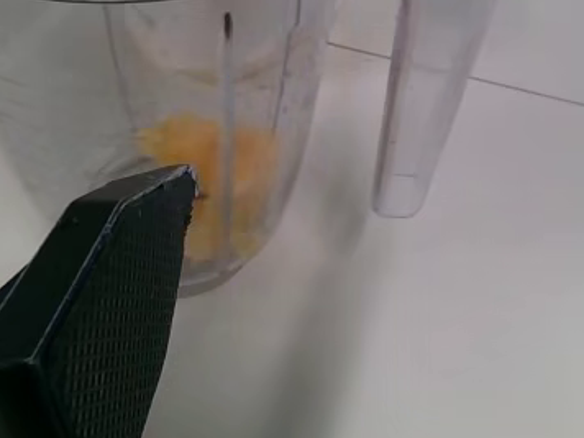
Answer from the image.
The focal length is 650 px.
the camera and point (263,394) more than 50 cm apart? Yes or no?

no

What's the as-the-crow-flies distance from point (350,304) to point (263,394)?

5.4 cm

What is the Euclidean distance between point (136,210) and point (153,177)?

1.4 cm

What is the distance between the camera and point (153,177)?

9.4 cm

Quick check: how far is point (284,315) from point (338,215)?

5.8 cm

